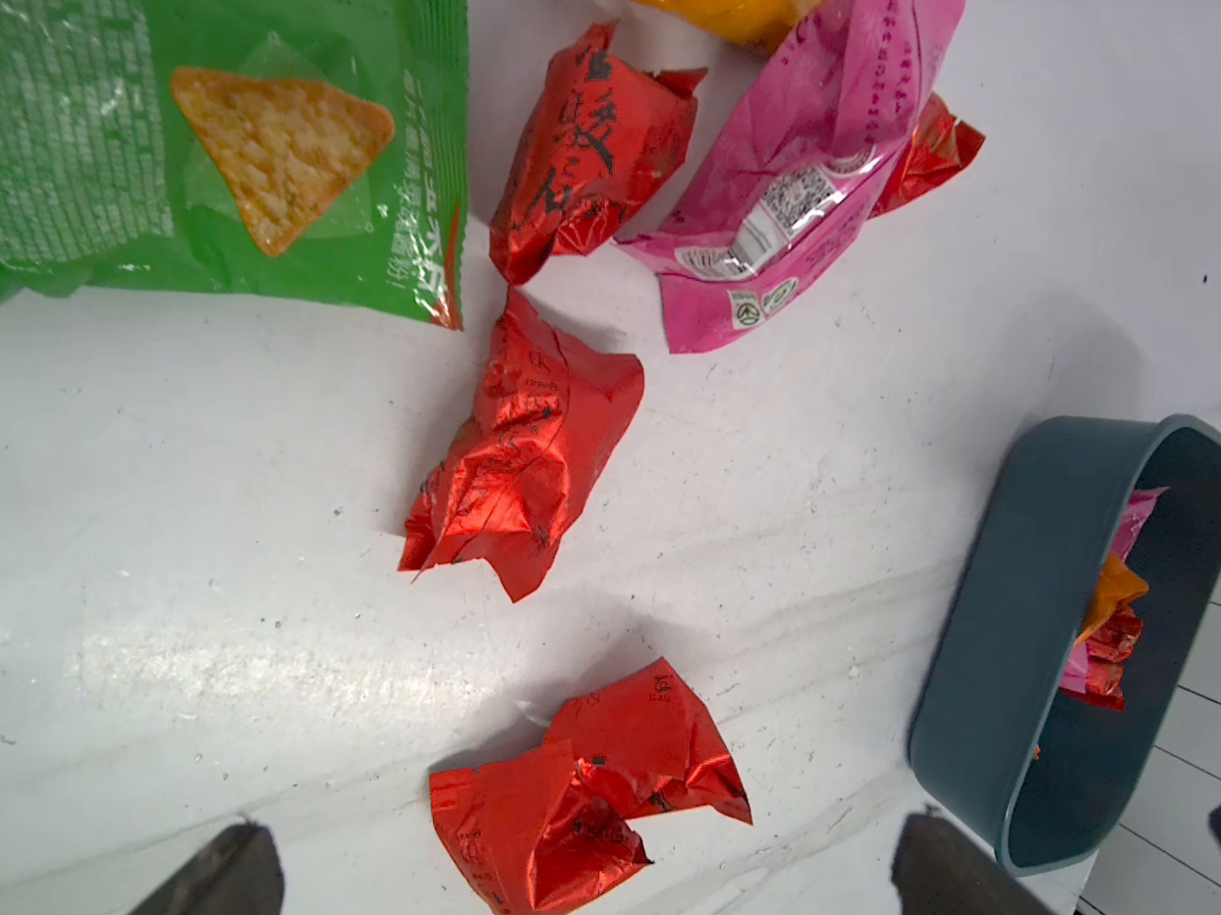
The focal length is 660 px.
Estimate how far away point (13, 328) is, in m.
0.16
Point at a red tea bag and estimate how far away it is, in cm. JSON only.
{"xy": [498, 508], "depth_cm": 20.8}
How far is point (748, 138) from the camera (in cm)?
20.9
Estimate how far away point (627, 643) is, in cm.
27.4
